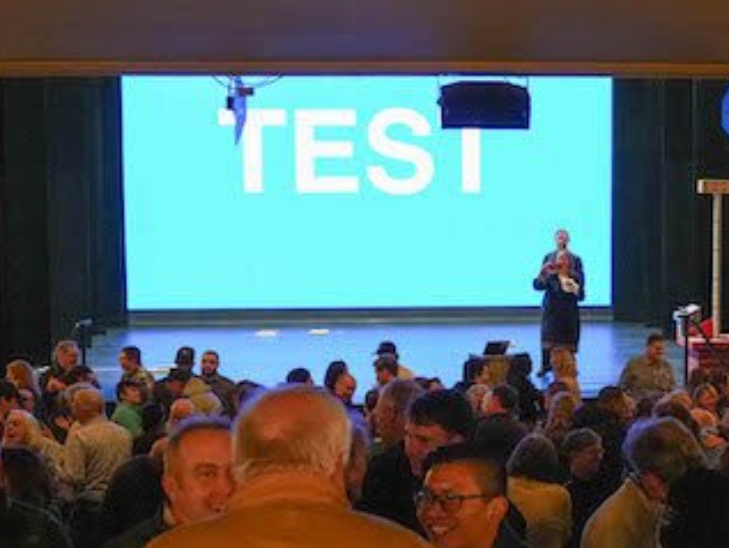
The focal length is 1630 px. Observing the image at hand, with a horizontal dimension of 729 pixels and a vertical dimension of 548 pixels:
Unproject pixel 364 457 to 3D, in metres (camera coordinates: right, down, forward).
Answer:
(0.00, 0.46, 4.06)

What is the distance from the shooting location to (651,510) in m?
4.36

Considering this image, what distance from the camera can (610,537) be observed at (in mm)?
4339

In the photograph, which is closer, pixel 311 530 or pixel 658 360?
pixel 311 530

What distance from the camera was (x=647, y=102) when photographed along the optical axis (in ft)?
71.2

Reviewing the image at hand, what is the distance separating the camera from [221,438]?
11.0 feet

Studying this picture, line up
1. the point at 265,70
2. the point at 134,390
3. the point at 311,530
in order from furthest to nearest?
1. the point at 134,390
2. the point at 265,70
3. the point at 311,530

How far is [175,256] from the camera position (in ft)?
67.4

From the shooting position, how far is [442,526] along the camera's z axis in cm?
311

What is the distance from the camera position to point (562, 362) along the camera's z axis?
1045cm

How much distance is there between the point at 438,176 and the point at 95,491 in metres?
13.4

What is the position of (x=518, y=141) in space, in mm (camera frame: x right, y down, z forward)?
(1927, -1649, 20372)

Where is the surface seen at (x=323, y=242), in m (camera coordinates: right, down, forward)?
(-0.51, -0.38, 20.42)

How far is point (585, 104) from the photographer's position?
67.0 feet

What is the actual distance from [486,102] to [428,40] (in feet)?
13.9

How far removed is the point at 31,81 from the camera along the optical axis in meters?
17.3

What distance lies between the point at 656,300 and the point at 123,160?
23.3 feet

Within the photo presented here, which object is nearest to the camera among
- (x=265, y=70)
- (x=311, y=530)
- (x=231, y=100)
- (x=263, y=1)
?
(x=311, y=530)

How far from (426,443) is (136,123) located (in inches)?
632

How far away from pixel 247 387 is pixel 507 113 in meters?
2.62

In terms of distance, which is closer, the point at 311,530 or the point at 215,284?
the point at 311,530

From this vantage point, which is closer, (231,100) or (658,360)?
(658,360)

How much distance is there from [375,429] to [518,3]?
2637mm
